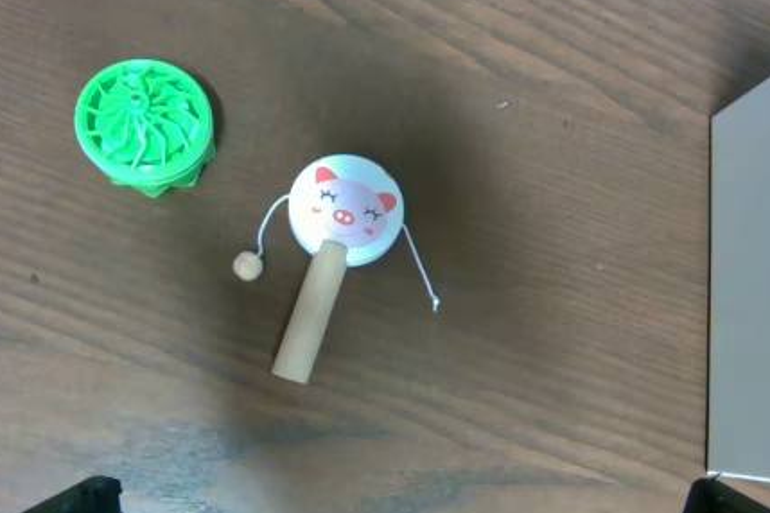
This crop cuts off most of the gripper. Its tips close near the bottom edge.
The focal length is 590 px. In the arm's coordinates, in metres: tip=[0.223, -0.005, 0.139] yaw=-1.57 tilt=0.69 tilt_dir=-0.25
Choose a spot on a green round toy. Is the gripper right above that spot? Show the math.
Green round toy: pixel (144, 115)
Where the gripper would land: (317, 460)
Gap right in the picture ≈ -0.074 m
Gap up in the picture ≈ 0.131 m
Picture right, in the arm's axes = (cos(yaw), sin(yaw)) = (cos(-1.57), sin(-1.57)) = (0.001, -1.000)
Picture up, in the arm's axes = (-sin(yaw), cos(yaw)) = (1.000, 0.001)
Move = gap right × picture right + gap up × picture up = -0.074 × (0.001, -1.000) + 0.131 × (1.000, 0.001) = (0.131, 0.074) m
Goal = tip + move = (0.223, -0.005) + (0.131, 0.074) = (0.354, 0.069) m
Length of the move = √(0.131² + 0.074²) = 0.150 m
Lined up (within 0.02 m)? 0.150 ≥ 0.02, so no
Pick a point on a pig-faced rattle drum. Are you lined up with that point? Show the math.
Pig-faced rattle drum: pixel (347, 207)
Where the gripper would land: (317, 460)
Gap right in the picture ≈ 0.008 m
Gap up in the picture ≈ 0.106 m
Picture right, in the arm's axes = (cos(yaw), sin(yaw)) = (cos(-1.57), sin(-1.57)) = (0.001, -1.000)
Picture up, in the arm's axes = (-sin(yaw), cos(yaw)) = (1.000, 0.001)
Move = gap right × picture right + gap up × picture up = 0.008 × (0.001, -1.000) + 0.106 × (1.000, 0.001) = (0.106, -0.008) m
Goal = tip + move = (0.223, -0.005) + (0.106, -0.008) = (0.329, -0.013) m
Length of the move = √(0.106² + (-0.008)²) = 0.106 m
Lined up (within 0.02 m)? 0.106 ≥ 0.02, so no
